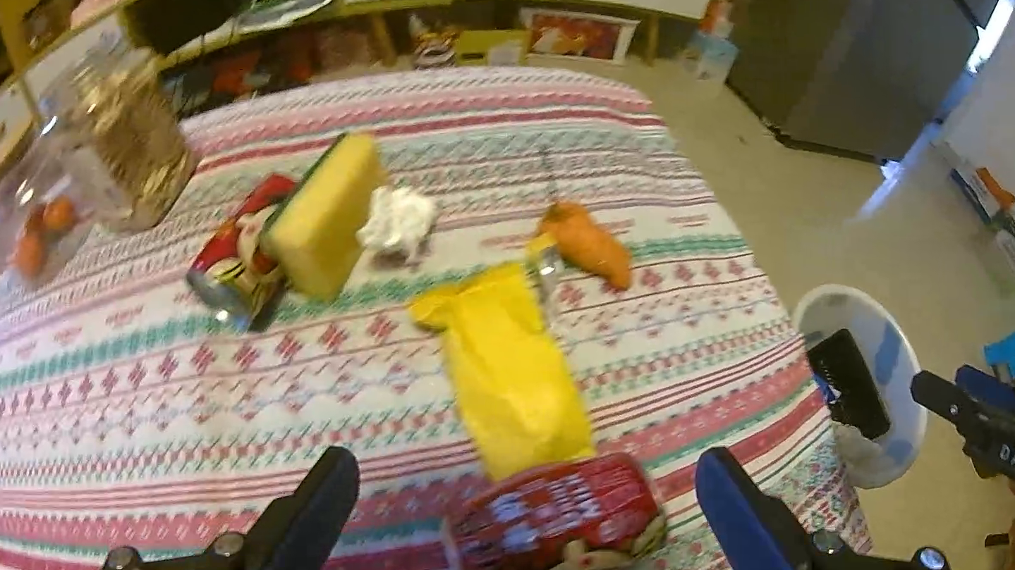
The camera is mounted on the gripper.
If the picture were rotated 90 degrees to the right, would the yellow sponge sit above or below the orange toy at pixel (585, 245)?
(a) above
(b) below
a

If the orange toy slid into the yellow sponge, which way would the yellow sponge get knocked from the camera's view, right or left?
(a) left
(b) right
a

